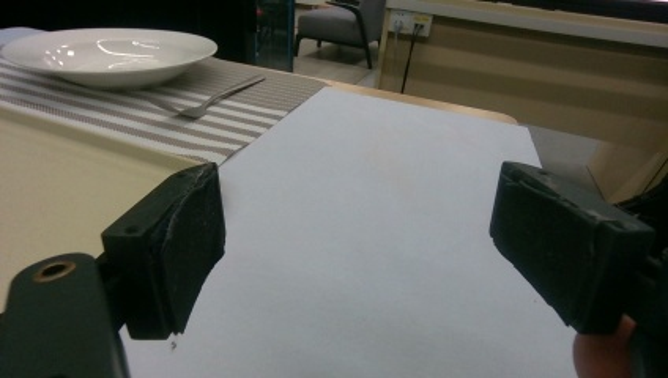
**which is nearer, the surface at (27, 320) or the fork at pixel (210, 101)
A) the fork at pixel (210, 101) B) the surface at (27, 320)**
B) the surface at (27, 320)

**What depth does the camera see the plate at pixel (111, 55) at?
A) 43.9 cm B) 26.6 cm**
A) 43.9 cm

**How do the surface at (126, 134) and the surface at (268, 240) compare, which is closer to the camera?
A) the surface at (268, 240) B) the surface at (126, 134)**
A) the surface at (268, 240)

**Which is the far one, the surface at (569, 144) or the surface at (287, 244)?
A) the surface at (569, 144) B) the surface at (287, 244)**
A) the surface at (569, 144)

**State how much farther from the camera the surface at (577, 150) is than the surface at (596, 37).
A) 92.5 cm B) 23.4 cm C) 46.5 cm D) 183.9 cm**
A) 92.5 cm

**What is the Euclidean distance between the plate at pixel (111, 55) and the surface at (569, 144)?
A) 117.8 cm B) 246.8 cm C) 516.9 cm**
B) 246.8 cm

